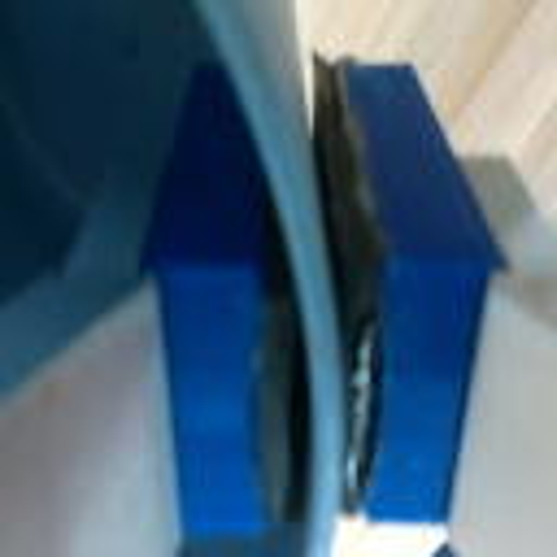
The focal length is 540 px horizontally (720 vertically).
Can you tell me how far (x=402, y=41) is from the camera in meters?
0.436

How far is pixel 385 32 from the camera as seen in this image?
43.0 centimetres

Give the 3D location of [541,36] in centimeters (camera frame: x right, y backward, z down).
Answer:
(21.9, -45.2, -15.0)

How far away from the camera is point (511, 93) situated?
47.3 centimetres

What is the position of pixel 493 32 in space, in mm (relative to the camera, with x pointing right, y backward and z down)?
(175, -443, -150)

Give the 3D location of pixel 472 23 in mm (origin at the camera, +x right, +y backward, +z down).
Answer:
(156, -438, -153)

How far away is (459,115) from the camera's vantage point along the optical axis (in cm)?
47.7

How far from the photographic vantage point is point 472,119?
480 mm

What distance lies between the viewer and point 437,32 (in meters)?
0.436

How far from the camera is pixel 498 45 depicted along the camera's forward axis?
0.450 m

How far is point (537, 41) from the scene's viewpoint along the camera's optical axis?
1.487 feet

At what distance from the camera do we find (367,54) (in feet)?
1.432

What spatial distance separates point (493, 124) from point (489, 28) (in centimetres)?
6.9
